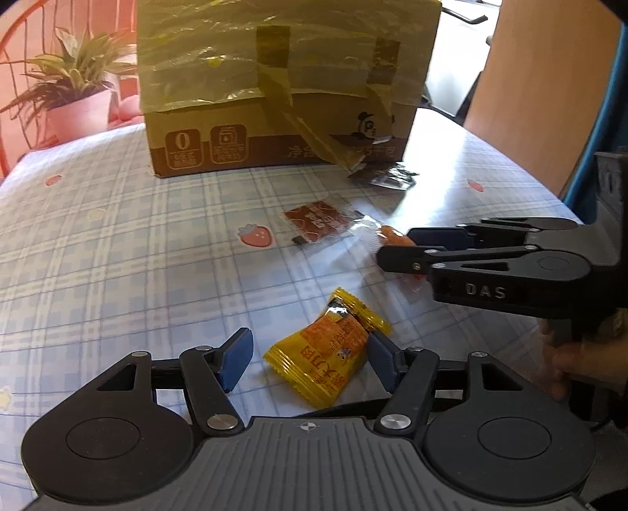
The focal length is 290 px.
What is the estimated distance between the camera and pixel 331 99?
25.0cm

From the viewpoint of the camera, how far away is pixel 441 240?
0.694ft

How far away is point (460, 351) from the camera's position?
0.562 feet

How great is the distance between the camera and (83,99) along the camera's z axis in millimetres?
356

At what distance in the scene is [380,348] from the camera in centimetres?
11.9

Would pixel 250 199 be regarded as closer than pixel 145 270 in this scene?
No

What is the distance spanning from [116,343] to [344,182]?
25.2 cm

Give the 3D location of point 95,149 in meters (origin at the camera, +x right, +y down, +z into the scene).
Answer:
(-0.305, -0.165, 0.316)

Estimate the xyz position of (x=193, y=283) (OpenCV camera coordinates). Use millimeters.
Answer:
(-77, 12, 189)

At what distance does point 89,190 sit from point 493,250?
36.6cm

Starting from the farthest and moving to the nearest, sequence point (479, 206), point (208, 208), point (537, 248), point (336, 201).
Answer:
point (479, 206)
point (336, 201)
point (208, 208)
point (537, 248)

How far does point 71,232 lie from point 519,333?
0.396 m

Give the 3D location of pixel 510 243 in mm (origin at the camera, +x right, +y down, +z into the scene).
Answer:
(145, -15, 173)

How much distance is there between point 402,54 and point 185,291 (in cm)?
29.2

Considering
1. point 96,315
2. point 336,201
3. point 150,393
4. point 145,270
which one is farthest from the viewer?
point 336,201

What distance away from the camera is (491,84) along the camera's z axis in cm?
46.9

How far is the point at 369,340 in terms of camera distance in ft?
0.452

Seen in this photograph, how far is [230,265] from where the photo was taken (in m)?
0.203

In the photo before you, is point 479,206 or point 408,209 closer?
point 408,209

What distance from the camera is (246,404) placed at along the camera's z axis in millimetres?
140

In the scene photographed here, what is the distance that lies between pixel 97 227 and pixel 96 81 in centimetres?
39.0

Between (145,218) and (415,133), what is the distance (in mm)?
425
